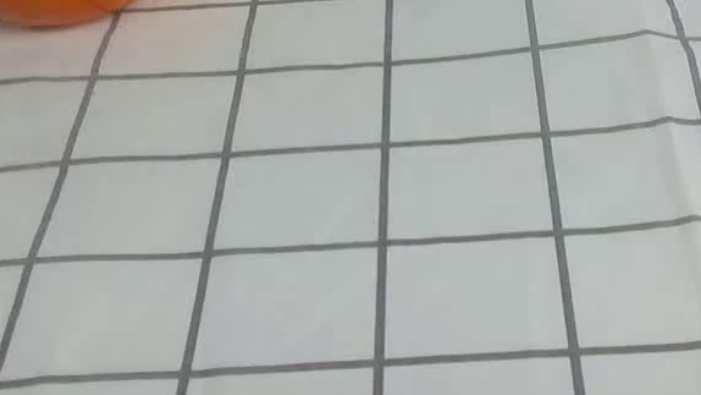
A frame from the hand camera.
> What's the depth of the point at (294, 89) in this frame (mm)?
Approx. 354 mm.
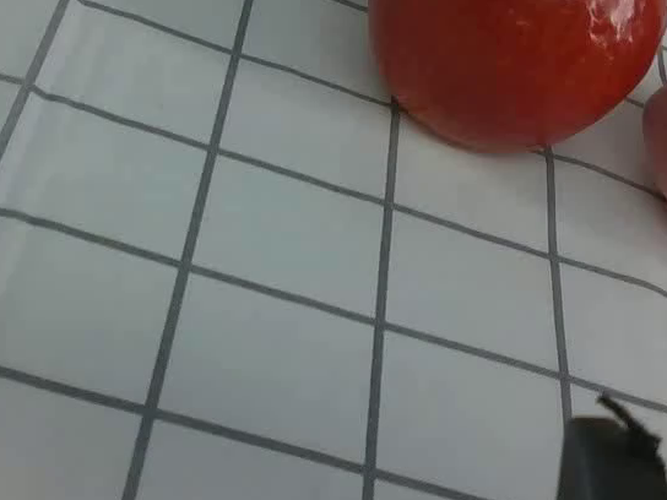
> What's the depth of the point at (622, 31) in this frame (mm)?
Approx. 261 mm.
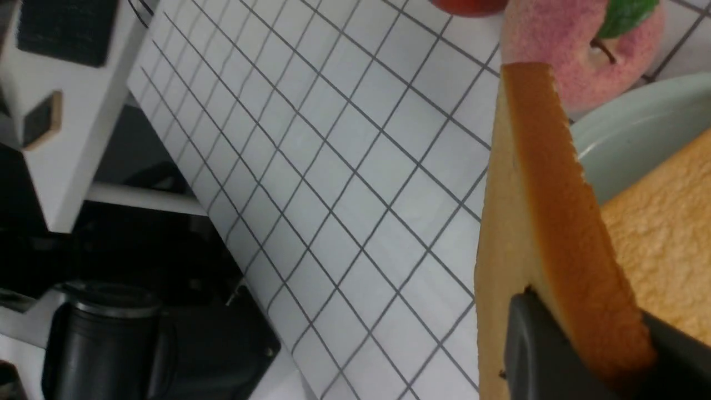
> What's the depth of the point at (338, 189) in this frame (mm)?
Approx. 439 mm.
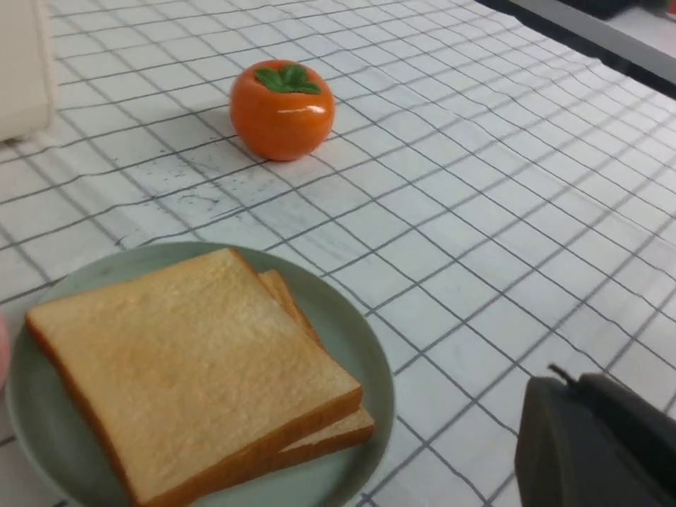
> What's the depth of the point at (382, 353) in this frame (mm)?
Approx. 359 mm.
